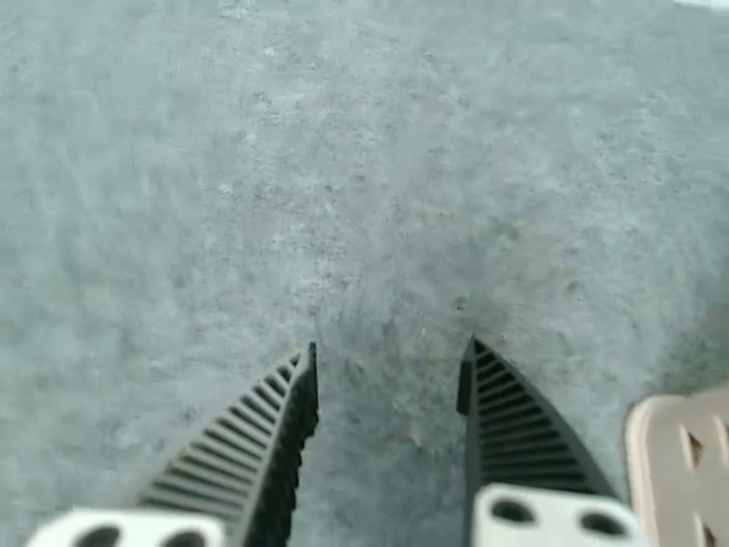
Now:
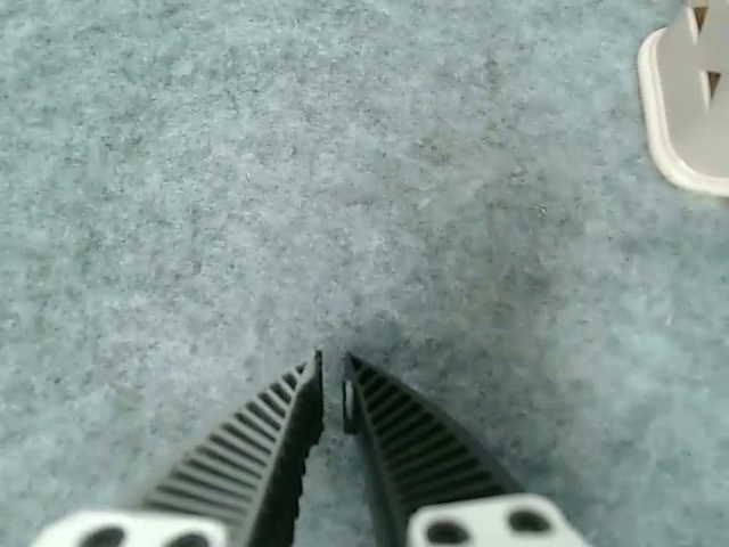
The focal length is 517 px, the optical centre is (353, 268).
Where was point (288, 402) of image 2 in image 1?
on the gripper
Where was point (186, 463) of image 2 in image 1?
on the gripper
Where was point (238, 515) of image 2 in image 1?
on the gripper
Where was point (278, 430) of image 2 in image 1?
on the gripper
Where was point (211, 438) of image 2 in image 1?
on the gripper
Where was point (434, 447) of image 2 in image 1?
on the gripper
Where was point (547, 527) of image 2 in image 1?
on the gripper
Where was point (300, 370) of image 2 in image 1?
on the gripper
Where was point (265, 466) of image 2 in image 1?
on the gripper
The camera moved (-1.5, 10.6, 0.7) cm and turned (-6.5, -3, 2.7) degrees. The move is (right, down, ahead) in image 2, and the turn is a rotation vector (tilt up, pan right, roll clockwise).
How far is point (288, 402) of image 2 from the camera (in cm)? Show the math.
Match in image 1: it moves with the camera, so can't triangulate
Depth by eye ≈ 10.9 cm
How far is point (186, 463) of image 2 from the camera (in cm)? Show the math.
Match in image 1: it moves with the camera, so can't triangulate
Depth by eye ≈ 9.1 cm
